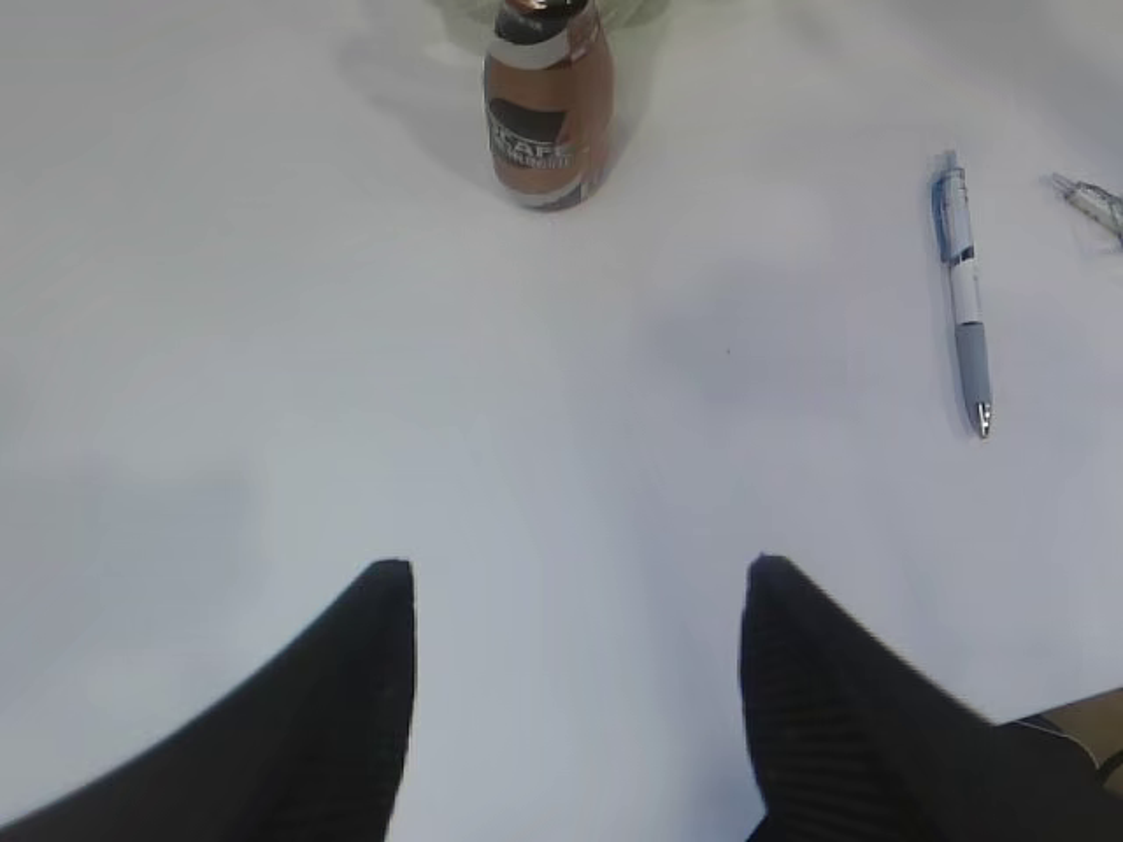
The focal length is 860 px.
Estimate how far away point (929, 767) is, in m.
0.072
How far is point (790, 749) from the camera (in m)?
0.100
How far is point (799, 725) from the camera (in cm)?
9.7
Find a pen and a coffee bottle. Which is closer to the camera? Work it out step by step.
Pen: pixel (950, 193), depth ≈ 43.2 cm
Coffee bottle: pixel (548, 65), depth ≈ 33.5 cm
Compare the depths: 33.5 < 43.2
Closer: coffee bottle
